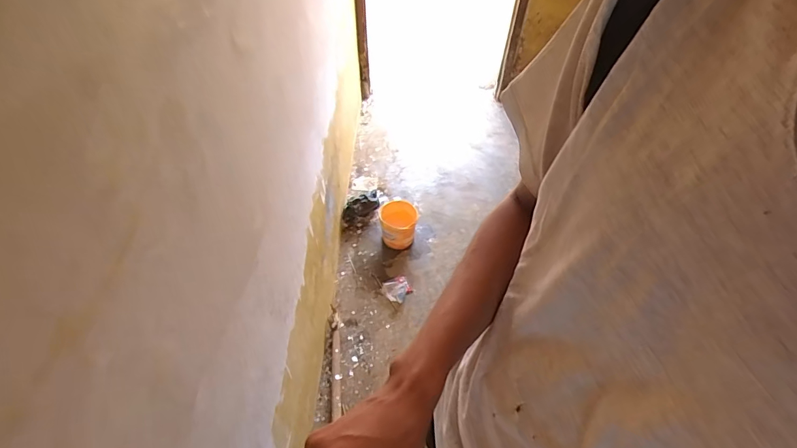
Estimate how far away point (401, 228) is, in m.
1.68
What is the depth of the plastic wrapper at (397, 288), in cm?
164.6
